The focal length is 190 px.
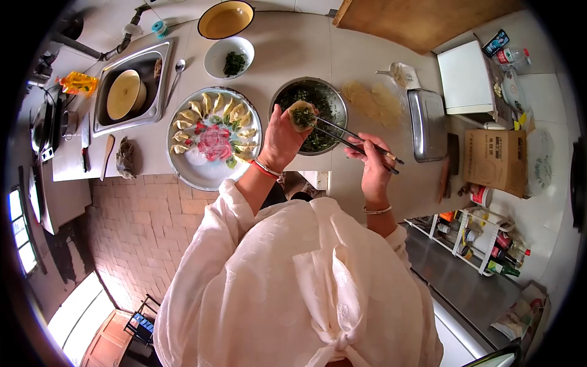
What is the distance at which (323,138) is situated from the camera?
0.53m

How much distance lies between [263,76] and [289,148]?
0.979ft

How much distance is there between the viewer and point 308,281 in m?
0.18

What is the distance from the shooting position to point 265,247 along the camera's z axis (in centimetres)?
22.2

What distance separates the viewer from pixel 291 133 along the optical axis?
1.297ft

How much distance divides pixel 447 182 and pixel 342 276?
0.81 metres

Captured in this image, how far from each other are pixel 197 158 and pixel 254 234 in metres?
0.41

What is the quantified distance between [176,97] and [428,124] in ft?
2.98

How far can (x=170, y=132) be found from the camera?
482 mm

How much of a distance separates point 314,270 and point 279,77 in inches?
20.94

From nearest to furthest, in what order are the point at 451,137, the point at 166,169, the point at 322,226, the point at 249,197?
the point at 322,226, the point at 249,197, the point at 166,169, the point at 451,137

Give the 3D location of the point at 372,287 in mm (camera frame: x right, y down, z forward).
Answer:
(91, 128, 196)

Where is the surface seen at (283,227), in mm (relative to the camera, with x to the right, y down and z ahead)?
(-22, 59, 250)

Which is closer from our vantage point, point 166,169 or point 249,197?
point 249,197

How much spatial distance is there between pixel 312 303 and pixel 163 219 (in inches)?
62.93

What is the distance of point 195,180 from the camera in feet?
1.72

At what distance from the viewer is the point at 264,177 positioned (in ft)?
1.20

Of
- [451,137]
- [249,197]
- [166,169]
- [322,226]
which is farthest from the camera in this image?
[451,137]

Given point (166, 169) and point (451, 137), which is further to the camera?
point (451, 137)

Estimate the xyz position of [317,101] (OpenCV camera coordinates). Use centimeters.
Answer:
(5.7, -25.4, 53.6)

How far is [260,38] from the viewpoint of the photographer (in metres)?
0.50

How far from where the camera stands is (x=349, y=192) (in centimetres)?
59.8
